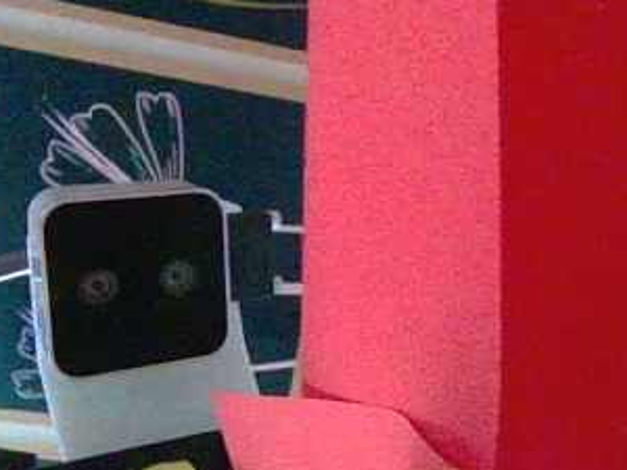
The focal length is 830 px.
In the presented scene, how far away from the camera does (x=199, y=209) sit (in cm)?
20.5

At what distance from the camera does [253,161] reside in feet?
2.357

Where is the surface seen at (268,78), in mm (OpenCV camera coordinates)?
(-37, -133, 708)

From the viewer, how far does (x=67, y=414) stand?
19.9 cm

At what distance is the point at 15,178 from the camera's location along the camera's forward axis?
0.702m

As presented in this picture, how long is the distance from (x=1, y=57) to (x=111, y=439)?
557 millimetres

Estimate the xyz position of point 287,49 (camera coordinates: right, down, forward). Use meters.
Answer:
(-0.021, -0.157, 0.705)

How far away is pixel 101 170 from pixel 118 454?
539 millimetres

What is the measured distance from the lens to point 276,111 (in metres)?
0.713

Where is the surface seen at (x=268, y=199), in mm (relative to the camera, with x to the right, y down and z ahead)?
(-37, -31, 725)

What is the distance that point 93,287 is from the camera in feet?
0.647

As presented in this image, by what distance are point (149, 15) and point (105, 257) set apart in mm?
535

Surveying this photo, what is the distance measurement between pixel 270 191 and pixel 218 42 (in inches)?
5.18

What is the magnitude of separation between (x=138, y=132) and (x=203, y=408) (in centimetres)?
52.6

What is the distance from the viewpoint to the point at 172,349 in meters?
0.206

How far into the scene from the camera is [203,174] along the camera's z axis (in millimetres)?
714

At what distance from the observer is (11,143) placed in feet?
2.286
